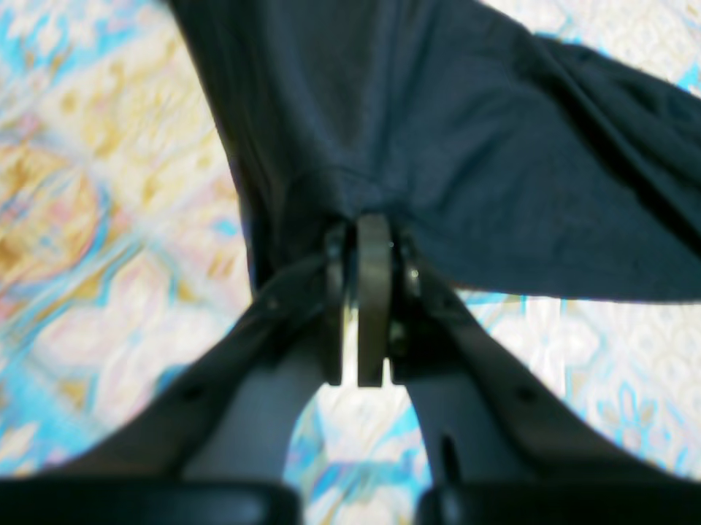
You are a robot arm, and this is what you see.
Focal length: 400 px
Operator: Do you think pixel (x=63, y=167) or pixel (x=281, y=313) is closer to the camera? Answer in a sentence.
Robot: Pixel (x=63, y=167) and pixel (x=281, y=313) differ in depth, and the closer of them is pixel (x=281, y=313).
Operator: Do you think pixel (x=470, y=337) or pixel (x=36, y=385) is closer to the camera? Answer in a sentence.
Robot: Pixel (x=470, y=337) and pixel (x=36, y=385) differ in depth, and the closer of them is pixel (x=470, y=337).
Operator: distance camera pixel (x=174, y=274)
Answer in a sentence.
Robot: In this image, the depth of pixel (x=174, y=274) is roughly 8.7 inches.
Operator: Pixel (x=14, y=243) — depth? Answer in a sentence.
Robot: The estimated depth of pixel (x=14, y=243) from the camera is 8.2 inches.
Operator: Where along the depth axis is pixel (x=139, y=123), counting from the camera? Answer in a sentence.
Robot: Pixel (x=139, y=123) is at a depth of 9.2 inches.
